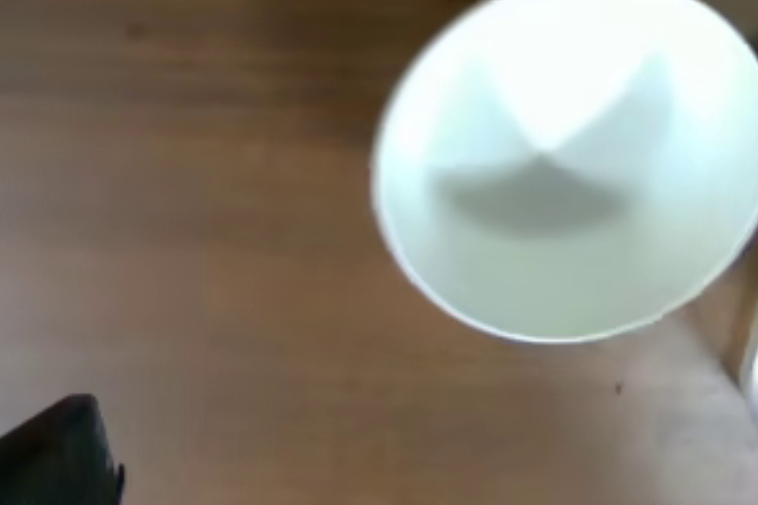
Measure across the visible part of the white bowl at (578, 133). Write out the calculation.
Actual span ≈ 12.2 cm
Edge pixels: (433, 301), (718, 16)
Span in the image = sqrt((718 - 433)^2 + (301 - 16)^2) = 403 px
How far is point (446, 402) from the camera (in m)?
0.340
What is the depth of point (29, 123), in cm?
27.8
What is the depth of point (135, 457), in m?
0.337
